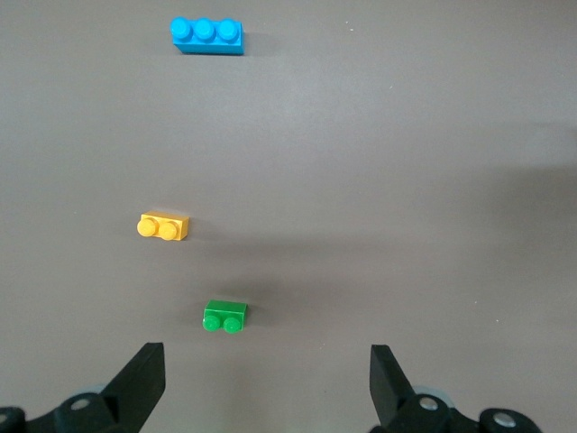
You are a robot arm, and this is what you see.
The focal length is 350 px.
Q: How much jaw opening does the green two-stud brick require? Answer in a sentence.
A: My estimate is 64 mm.
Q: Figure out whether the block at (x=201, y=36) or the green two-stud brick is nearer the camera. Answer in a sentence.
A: The closer one is the block.
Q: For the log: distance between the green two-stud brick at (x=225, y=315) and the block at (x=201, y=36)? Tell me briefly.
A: Looks like 403 mm.
